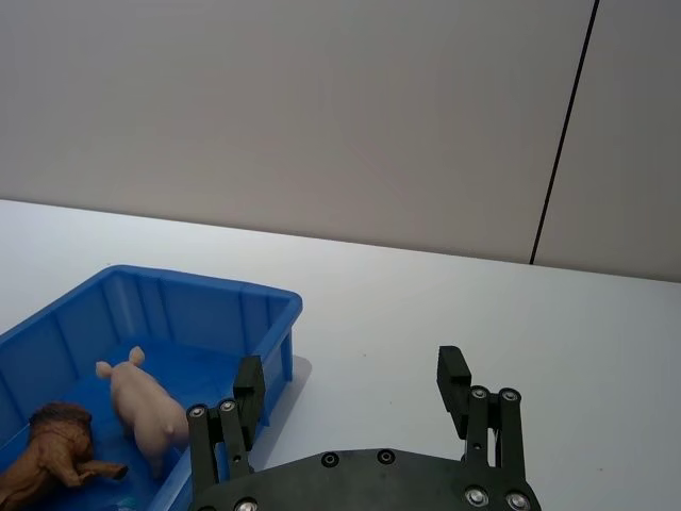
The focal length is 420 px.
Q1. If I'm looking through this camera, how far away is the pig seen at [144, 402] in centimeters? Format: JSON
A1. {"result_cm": 25.2}

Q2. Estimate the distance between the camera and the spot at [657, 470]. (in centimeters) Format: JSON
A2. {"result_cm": 27.2}

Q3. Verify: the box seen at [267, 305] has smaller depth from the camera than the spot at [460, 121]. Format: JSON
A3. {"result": true}

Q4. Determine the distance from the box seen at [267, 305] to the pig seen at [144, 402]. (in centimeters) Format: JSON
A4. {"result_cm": 11.1}

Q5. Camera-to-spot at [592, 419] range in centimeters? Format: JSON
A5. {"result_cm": 30.6}

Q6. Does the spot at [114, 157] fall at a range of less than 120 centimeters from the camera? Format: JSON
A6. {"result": true}

